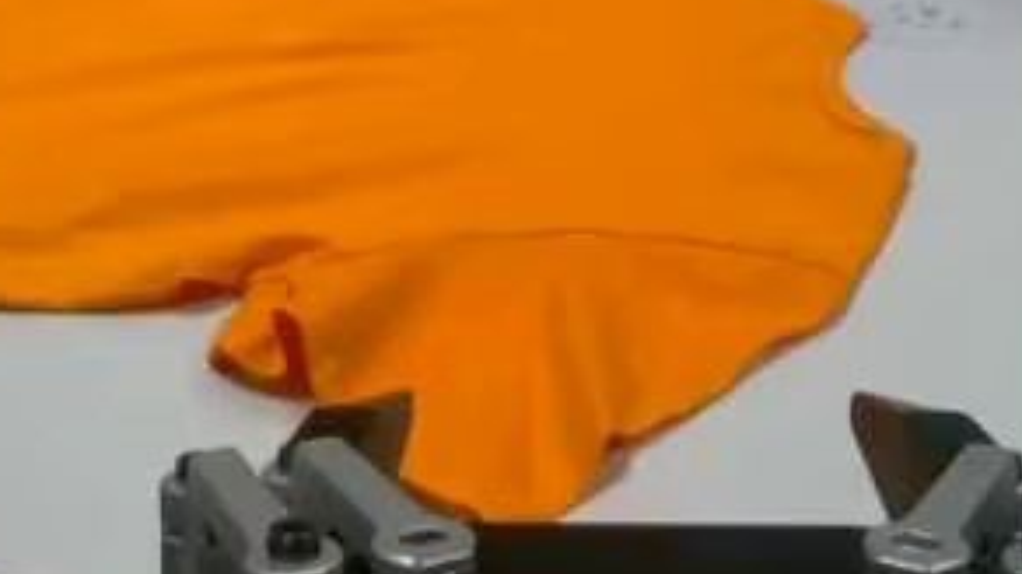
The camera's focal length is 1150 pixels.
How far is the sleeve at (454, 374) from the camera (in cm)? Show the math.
True size: about 14.8 cm
Opposite edges: (229, 374), (743, 374)
Size in pixels = 743 - 229 = 514 px
Distance from the camera = focal length * true size / size in pixels = 1150 * 14.8 / 514 = 33.1 cm
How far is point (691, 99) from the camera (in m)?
0.509
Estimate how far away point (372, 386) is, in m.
0.325
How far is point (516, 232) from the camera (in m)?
0.399
